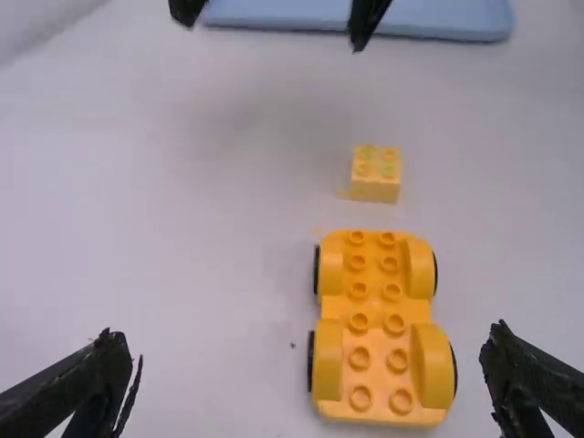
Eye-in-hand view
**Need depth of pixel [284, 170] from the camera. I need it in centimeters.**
Approximately 25.8 cm.

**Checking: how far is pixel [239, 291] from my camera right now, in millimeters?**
Approximately 195 mm.

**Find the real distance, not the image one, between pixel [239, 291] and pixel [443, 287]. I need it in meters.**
Approximately 0.111 m.

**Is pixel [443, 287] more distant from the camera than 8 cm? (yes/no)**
Yes.

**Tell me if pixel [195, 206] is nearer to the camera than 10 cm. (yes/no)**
No.

